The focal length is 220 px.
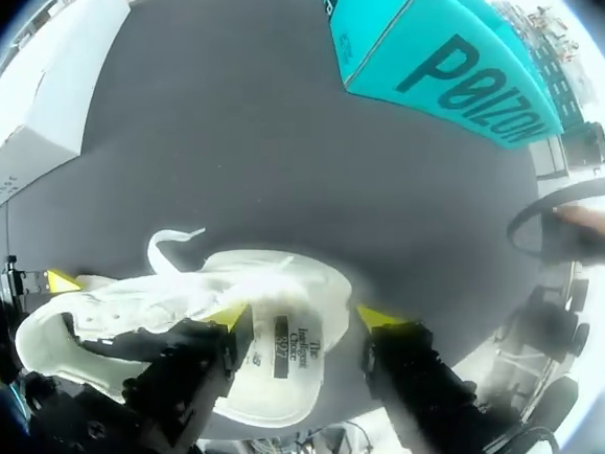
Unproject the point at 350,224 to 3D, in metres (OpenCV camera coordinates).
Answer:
(0.045, -0.002, 0.204)

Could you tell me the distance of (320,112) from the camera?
199 millimetres

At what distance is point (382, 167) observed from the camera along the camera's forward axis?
0.698ft

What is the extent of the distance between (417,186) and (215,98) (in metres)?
0.233

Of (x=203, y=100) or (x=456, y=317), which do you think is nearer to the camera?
(x=203, y=100)

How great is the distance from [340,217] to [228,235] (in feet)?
0.333

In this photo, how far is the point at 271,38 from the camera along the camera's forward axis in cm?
18.7

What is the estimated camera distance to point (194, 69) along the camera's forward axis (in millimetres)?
170

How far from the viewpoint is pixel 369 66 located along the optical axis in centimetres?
15.9

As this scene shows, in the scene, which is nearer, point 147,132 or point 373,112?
point 147,132

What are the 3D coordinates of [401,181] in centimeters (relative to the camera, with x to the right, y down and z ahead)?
(10.7, -4.9, 21.8)

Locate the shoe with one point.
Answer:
(133, 300)

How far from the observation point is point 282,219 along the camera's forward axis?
19.1 cm

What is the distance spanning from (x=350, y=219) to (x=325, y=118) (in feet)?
0.336

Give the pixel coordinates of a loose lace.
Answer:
(156, 251)

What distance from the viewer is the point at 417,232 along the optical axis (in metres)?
0.222

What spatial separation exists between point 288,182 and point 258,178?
0.088 ft

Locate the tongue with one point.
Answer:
(288, 347)

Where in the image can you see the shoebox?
(39, 109)

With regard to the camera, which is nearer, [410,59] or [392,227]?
[410,59]

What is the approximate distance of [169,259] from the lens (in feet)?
0.555
